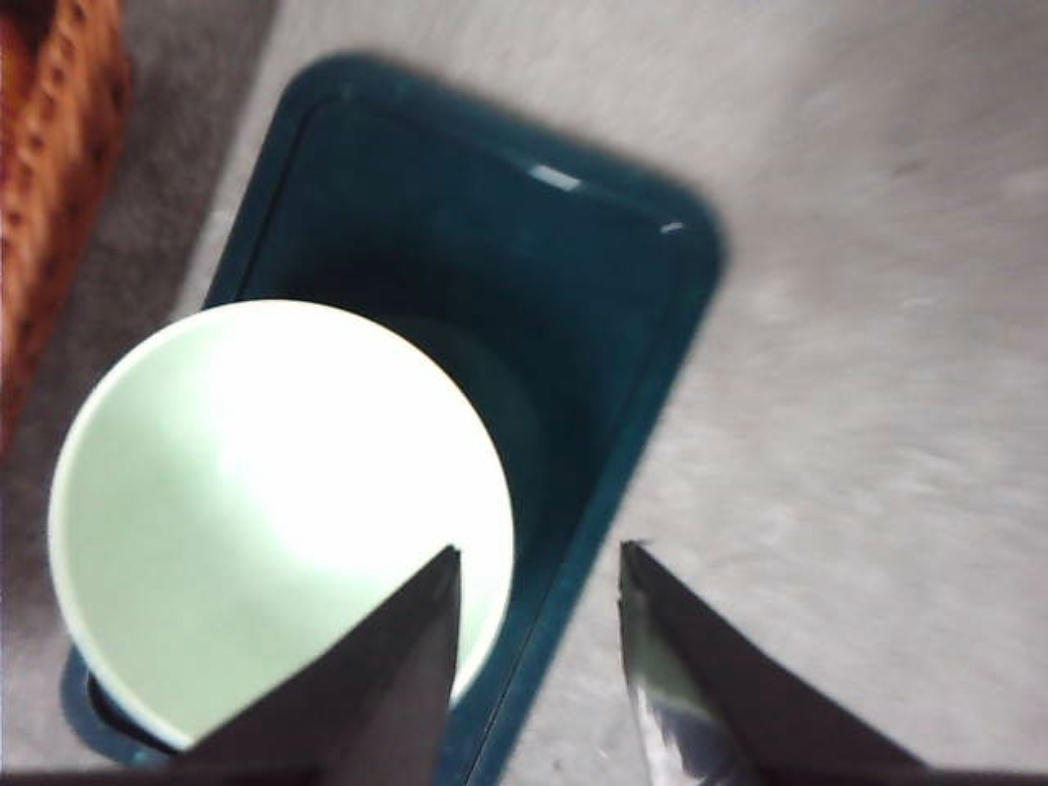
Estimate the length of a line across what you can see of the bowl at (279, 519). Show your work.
Physical size: about 13.0 cm
Edges: (49, 557), (503, 472)
Size in pixels = sqrt((503 - 49)^2 + (557 - 472)^2) = 462 px
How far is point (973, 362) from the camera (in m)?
0.249
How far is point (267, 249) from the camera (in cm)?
26.0
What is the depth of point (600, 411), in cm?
25.5
